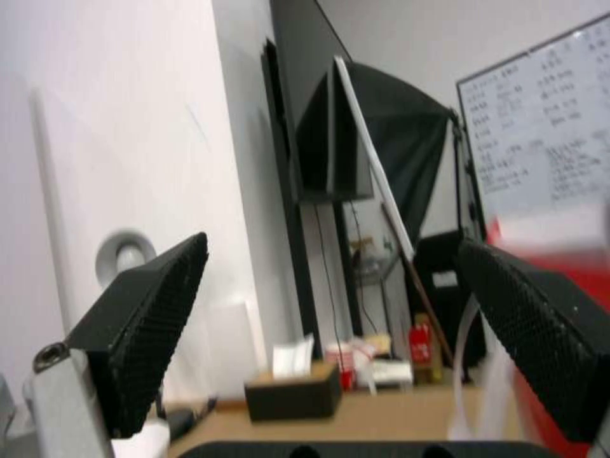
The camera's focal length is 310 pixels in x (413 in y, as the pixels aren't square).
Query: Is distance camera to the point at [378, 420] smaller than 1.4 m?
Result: yes
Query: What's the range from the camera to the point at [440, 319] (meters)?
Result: 2.653 m
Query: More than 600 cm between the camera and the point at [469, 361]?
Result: no
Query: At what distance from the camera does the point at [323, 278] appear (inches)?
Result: 46.8 in
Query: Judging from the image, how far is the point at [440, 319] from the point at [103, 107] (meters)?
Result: 2.607 m
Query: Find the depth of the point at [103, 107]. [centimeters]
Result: 106.8 cm
